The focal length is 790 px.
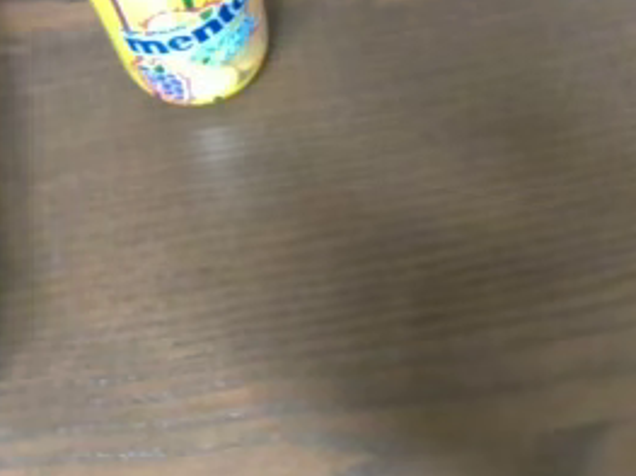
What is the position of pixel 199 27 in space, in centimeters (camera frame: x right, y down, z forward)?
(-3.7, -6.7, 26.2)

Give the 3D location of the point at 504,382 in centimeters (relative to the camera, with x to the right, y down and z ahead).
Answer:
(6.5, 5.0, 26.4)

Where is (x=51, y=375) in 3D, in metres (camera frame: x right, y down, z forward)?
(-0.090, 0.048, 0.275)

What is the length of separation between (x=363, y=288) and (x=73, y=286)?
0.103 meters

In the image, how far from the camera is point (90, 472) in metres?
0.262

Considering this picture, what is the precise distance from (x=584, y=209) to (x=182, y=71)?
0.498 ft

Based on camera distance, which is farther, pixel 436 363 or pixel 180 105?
pixel 180 105

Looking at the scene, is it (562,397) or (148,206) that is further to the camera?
(148,206)

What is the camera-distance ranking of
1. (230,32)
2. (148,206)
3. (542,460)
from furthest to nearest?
(148,206) → (230,32) → (542,460)

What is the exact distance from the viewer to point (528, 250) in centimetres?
28.1

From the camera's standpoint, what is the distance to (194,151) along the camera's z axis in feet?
0.996

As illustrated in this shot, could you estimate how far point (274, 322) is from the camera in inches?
10.91

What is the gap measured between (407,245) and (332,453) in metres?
0.079

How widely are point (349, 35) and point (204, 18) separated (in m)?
0.076

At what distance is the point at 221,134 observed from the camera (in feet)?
1.003

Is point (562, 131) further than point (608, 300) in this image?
Yes

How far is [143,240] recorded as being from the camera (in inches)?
11.49

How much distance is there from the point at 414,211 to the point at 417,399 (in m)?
0.070

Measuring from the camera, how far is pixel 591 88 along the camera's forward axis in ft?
0.995

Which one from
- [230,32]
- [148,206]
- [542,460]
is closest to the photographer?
[542,460]

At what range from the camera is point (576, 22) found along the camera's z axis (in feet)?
1.030

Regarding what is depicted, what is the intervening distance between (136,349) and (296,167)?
8.7cm

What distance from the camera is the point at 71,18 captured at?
329 mm
